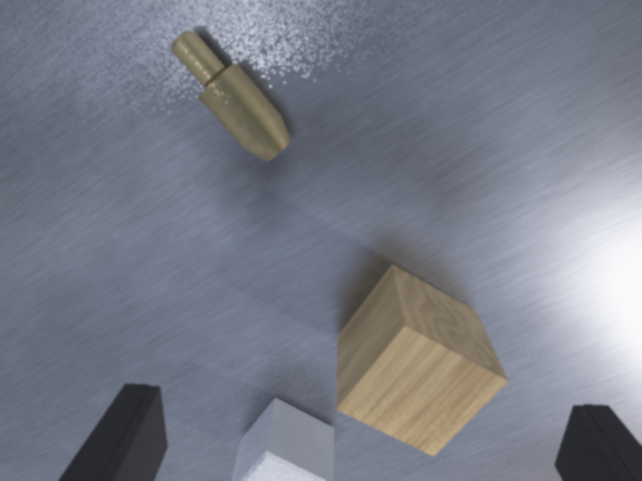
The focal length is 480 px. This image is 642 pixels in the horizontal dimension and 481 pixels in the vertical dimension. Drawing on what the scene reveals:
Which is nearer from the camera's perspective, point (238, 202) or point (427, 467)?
point (238, 202)

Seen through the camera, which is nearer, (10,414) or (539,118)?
(539,118)

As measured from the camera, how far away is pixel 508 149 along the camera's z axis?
143 millimetres

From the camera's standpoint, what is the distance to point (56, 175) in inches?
5.98

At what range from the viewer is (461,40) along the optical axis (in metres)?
0.13

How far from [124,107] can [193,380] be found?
0.341ft

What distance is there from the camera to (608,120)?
0.453 ft

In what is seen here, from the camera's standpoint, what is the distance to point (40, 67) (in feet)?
0.45

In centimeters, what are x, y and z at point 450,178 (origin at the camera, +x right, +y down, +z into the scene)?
(4.0, -1.9, 14.7)

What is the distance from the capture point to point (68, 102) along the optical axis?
0.466ft

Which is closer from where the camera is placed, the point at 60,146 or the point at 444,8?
the point at 444,8

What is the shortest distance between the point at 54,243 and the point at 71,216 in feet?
0.04

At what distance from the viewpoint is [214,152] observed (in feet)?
0.48

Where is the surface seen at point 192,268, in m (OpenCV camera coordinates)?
(-0.044, 0.009, 0.164)

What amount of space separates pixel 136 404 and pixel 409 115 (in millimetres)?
104

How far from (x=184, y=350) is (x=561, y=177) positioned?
143 millimetres

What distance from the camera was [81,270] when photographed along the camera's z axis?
166mm
